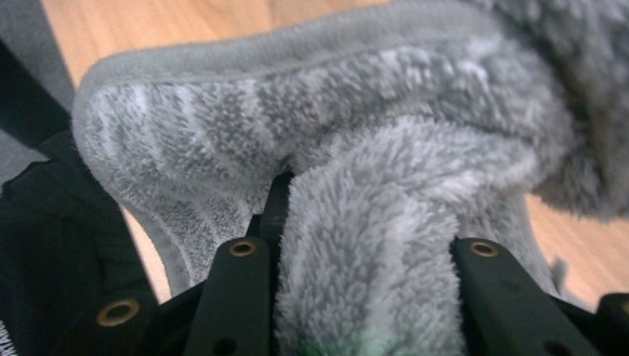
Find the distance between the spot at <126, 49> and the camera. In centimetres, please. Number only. 19
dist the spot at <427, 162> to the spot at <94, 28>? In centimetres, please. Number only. 23
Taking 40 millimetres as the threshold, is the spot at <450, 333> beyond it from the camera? yes
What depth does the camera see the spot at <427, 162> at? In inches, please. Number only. 3
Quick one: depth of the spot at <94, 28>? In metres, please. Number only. 0.20
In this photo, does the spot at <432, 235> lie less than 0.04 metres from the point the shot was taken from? no
